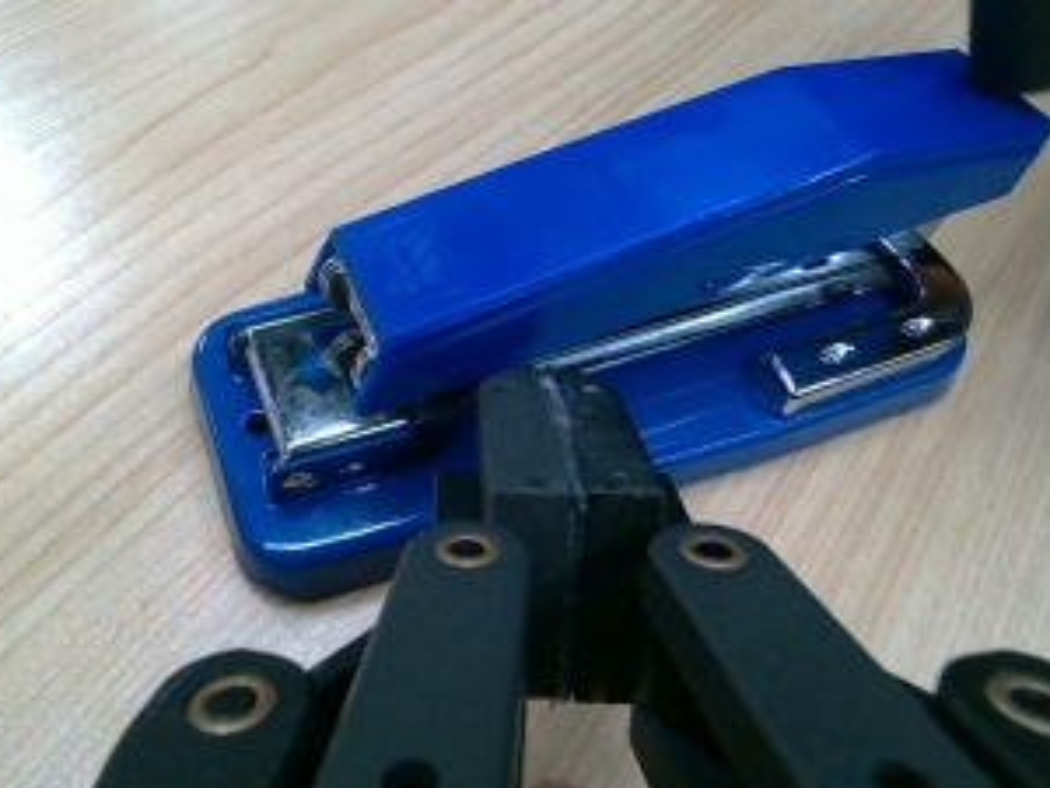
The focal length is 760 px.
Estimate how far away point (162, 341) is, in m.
0.134
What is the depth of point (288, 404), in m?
0.106
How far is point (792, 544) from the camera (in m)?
0.119
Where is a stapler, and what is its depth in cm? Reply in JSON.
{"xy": [691, 257], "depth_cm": 9.9}
